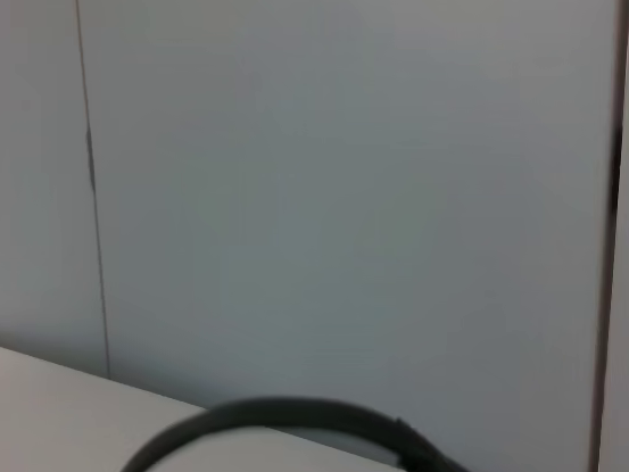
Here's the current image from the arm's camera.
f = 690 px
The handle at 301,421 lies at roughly 0.489 meters from the camera.
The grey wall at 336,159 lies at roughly 0.434 meters from the camera.
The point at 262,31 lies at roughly 0.442 meters from the camera.
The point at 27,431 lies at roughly 0.482 meters from the camera.
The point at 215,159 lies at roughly 0.484 meters from the camera.
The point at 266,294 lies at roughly 0.485 meters from the camera.
